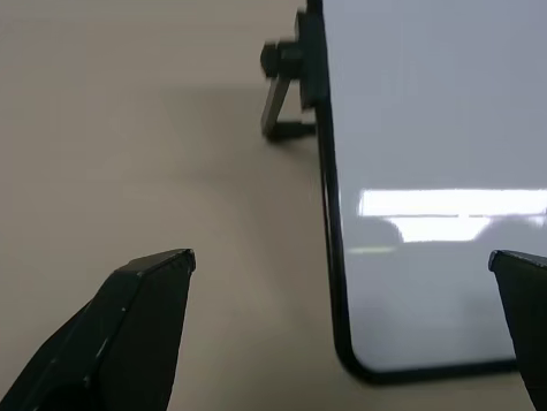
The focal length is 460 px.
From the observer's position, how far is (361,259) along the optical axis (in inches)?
5.43

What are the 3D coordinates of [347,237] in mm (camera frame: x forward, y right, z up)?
(141, 23, -10)

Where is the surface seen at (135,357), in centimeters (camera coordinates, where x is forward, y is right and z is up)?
(7.1, -2.1, -2.3)

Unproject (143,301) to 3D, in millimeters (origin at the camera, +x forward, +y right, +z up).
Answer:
(75, -21, -16)

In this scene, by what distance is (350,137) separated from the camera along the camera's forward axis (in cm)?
15.5

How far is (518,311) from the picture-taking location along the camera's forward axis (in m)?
0.088

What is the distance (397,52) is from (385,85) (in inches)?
0.61

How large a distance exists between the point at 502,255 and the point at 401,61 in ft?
0.308

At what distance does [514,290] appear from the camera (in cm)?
9.1

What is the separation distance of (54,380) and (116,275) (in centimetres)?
2.2

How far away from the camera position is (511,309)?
0.092 meters

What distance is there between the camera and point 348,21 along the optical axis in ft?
0.554

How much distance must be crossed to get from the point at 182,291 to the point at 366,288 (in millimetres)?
59

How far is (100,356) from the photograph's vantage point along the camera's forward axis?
0.062m

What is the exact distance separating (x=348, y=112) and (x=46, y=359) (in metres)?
0.123

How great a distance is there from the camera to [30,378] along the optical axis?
0.061 m

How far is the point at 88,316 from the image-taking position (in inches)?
2.71
